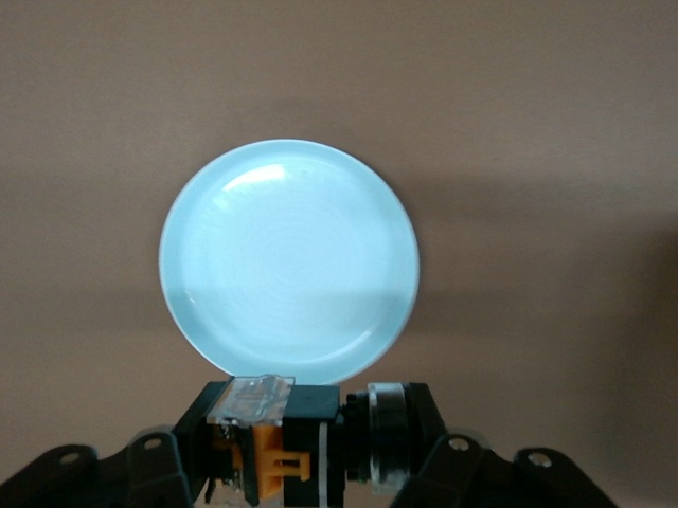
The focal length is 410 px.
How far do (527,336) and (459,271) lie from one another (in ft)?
0.26

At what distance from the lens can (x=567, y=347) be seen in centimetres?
33.1

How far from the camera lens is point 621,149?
11.77 inches

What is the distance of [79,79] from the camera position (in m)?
0.28

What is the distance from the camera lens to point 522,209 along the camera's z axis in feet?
1.01

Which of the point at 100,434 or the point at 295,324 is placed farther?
the point at 100,434

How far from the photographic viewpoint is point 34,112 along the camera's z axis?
28.9 cm

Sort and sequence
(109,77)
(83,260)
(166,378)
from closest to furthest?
(109,77)
(83,260)
(166,378)

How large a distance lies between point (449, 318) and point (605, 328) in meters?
0.13

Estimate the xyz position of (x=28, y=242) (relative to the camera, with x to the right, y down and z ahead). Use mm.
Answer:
(-239, -12, 309)

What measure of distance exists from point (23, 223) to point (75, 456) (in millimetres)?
277

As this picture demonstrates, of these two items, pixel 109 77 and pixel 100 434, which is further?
pixel 100 434

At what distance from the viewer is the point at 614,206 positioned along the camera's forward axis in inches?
12.11

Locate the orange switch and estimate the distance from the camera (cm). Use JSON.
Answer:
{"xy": [278, 456], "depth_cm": 12.1}

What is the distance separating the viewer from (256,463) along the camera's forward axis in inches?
4.78

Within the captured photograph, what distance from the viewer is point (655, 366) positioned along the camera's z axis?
0.34 m

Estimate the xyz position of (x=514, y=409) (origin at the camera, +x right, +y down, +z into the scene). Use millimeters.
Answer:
(144, 126, 342)

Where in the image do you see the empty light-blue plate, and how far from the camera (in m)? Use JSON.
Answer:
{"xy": [289, 262], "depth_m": 0.307}

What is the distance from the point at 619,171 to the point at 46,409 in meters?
0.49
